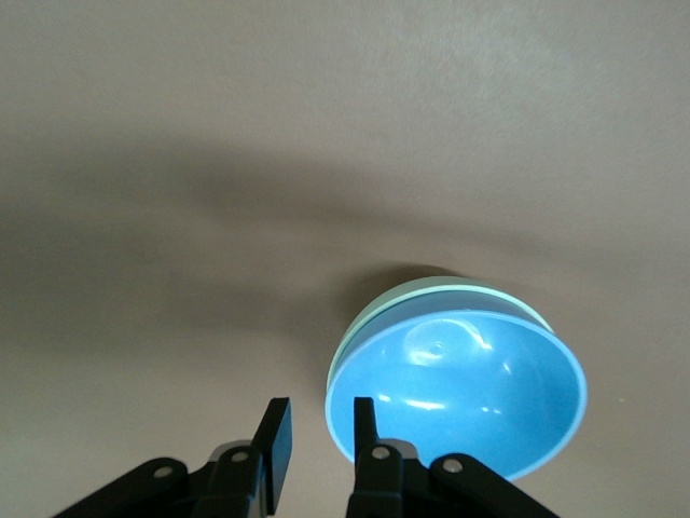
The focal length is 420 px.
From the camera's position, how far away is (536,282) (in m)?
0.263

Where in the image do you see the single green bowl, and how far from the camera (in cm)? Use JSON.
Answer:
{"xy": [372, 313], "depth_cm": 21.2}

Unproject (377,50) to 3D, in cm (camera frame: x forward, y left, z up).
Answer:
(21.9, -1.6, 11.2)

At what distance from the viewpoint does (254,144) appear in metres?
0.237

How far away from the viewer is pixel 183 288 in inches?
10.58

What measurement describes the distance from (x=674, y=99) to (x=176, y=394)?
0.359 meters

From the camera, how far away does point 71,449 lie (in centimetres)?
31.5

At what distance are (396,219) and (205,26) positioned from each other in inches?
5.74

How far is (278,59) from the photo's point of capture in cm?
22.1

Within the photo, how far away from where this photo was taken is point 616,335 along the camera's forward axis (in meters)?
0.276

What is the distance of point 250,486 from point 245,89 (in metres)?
0.197

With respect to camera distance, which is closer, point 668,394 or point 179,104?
point 179,104

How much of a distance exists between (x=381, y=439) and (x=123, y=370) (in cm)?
23.5

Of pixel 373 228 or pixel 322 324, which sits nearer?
pixel 373 228

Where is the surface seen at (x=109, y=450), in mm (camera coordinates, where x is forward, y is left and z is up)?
(315, 182, -142)

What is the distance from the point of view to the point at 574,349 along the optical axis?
28.0 cm

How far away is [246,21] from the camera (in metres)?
0.214
